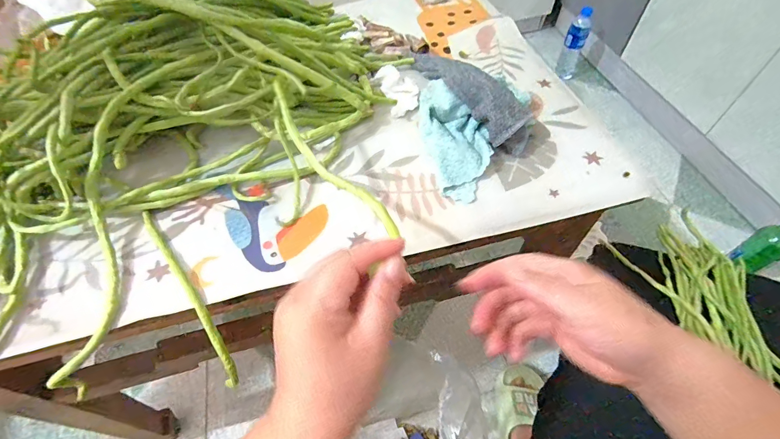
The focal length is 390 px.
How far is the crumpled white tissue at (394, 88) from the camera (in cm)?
47.2
